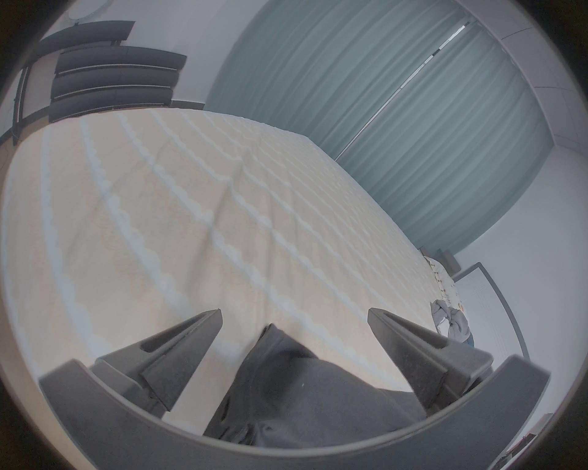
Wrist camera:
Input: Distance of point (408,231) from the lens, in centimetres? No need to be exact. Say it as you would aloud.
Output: one hundred forty-two centimetres
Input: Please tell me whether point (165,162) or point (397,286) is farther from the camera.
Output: point (397,286)
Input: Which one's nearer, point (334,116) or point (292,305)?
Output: point (292,305)
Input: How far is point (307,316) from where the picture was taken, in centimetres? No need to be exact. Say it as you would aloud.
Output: eighteen centimetres
